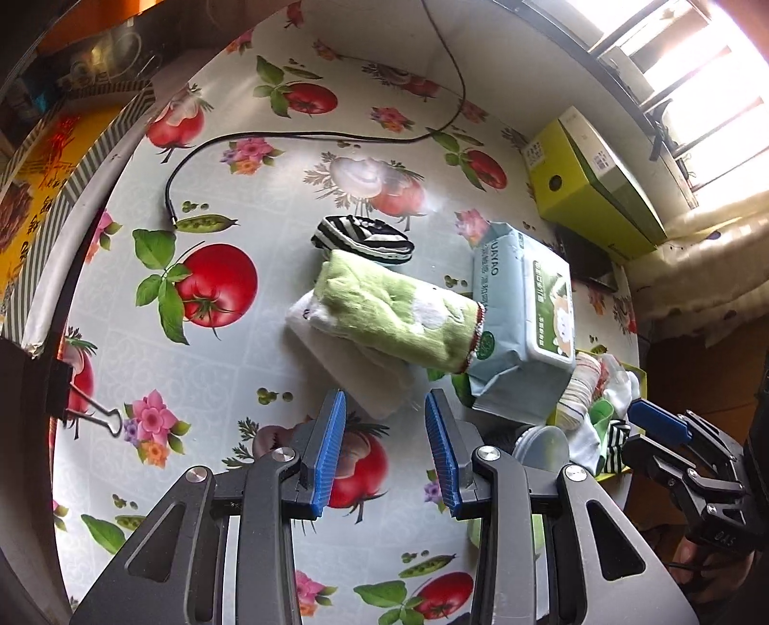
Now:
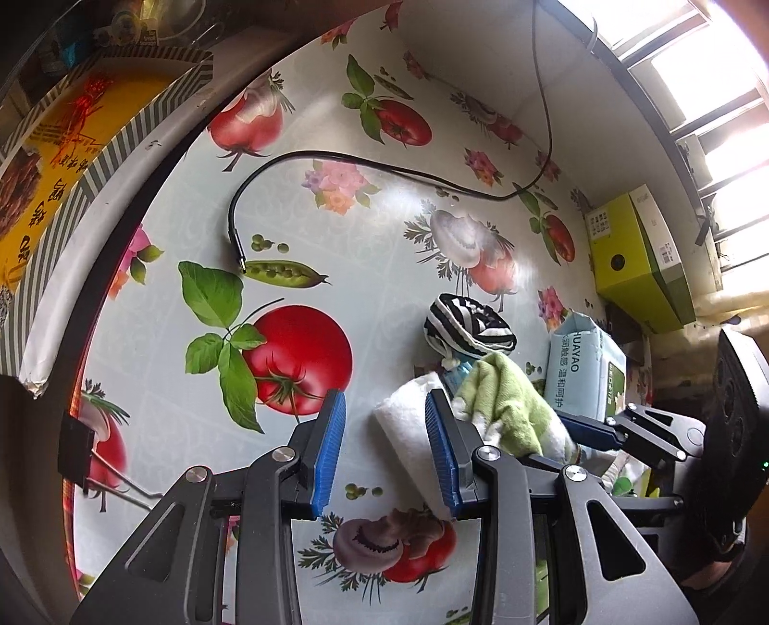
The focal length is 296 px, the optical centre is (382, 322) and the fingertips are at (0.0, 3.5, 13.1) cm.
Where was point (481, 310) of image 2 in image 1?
[371, 224]
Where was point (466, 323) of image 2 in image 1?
[349, 232]
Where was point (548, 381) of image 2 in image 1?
[474, 293]
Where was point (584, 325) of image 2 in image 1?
[502, 232]
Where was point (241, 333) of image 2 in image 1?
[174, 270]
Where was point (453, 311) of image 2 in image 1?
[337, 224]
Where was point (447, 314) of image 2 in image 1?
[330, 227]
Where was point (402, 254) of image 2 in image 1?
[301, 195]
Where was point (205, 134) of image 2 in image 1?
[145, 140]
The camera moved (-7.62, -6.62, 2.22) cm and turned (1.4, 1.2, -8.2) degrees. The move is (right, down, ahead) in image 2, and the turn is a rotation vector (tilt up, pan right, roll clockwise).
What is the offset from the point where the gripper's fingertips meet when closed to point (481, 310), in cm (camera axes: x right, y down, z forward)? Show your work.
In image 1: (371, 224)
Lens distortion: small
With the camera's turn undone = (371, 224) rotated by (-1.4, -1.2, 8.2) degrees = (378, 231)
Disparity in x = 378 - 481 = -103 px
Pixels from centre = 378 - 382 = -4 px
Depth = (focal length * move right - pixels from centre * move ahead) / disparity = (296 * (-7.62) - (-4) * 2.22) / (-103) = (-2255.52 - (-8.88)) / (-103) = -2246.64 / (-103) = 21.8 cm
Right of the camera ~ 7.6 cm
Down from the camera ~ -0.9 cm
From the fingertips = (right, down, depth) - fingertips = (7.6, -0.9, 21.8) - (0.0, 3.5, 13.1) = (7.6, -4.4, 8.7) cm
Between the fingers? no
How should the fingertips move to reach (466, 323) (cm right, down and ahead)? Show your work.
In image 1: (349, 232)
Lens distortion: small
With the camera's turn undone = (349, 232) rotated by (-1.4, -1.2, 8.2) degrees = (356, 235)
Disparity in x = 356 - 466 = -110 px
Pixels from centre = 356 - 382 = -26 px
Depth = (focal length * move right - pixels from centre * move ahead) / disparity = (296 * (-7.62) - (-26) * 2.22) / (-110) = (-2255.52 - (-57.72)) / (-110) = -2197.8 / (-110) = 20.0 cm
Right of the camera = (x - centre x) * depth / focal length = (466 - 382) * 20.0 / 296 = 5.7 cm
Down from the camera = (y - centre y) * depth / focal length = (323 - 322) * 20.0 / 296 = 0.1 cm
From the fingertips = (right, down, depth) - fingertips = (5.7, 0.1, 20.0) - (0.0, 3.5, 13.1) = (5.7, -3.4, 6.9) cm
Between the fingers? no
